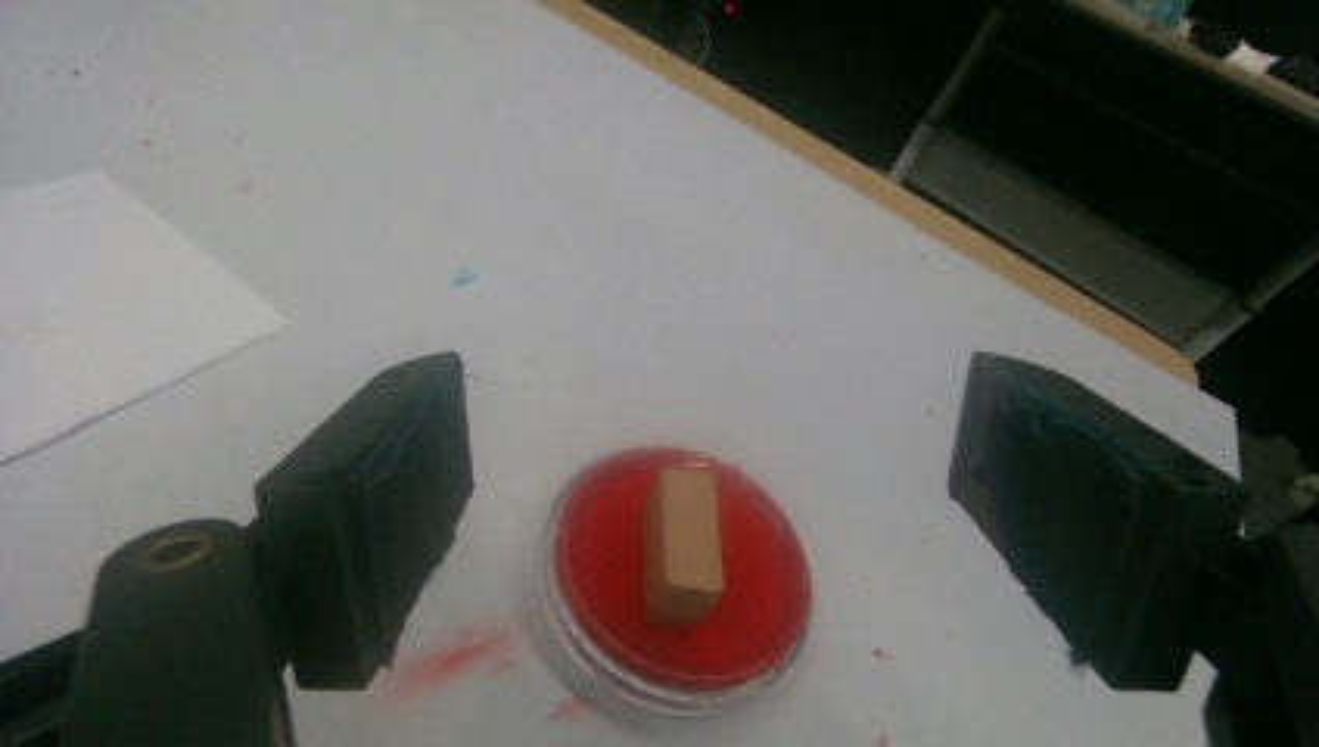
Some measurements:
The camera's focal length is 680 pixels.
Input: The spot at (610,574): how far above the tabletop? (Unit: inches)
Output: Approx. 0.6 inches
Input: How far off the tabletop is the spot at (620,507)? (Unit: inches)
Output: Approx. 0.6 inches
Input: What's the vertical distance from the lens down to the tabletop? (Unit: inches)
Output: Approx. 7.1 inches
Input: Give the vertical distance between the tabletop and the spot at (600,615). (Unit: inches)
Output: Approx. 0.7 inches
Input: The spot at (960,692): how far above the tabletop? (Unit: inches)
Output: Approx. 0.0 inches
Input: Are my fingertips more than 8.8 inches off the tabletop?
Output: No
